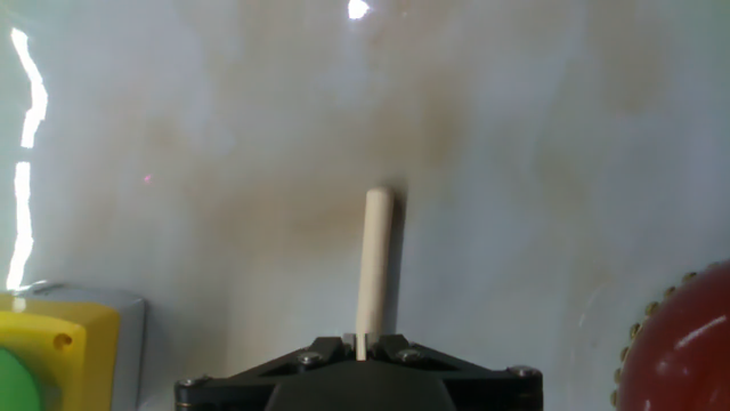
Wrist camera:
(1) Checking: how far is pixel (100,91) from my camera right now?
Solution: 29 cm
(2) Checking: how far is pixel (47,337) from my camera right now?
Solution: 23 cm
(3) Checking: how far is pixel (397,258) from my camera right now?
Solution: 30 cm
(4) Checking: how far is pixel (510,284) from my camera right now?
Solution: 29 cm
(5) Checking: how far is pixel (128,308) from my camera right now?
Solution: 27 cm
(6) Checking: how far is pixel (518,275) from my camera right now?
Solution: 29 cm
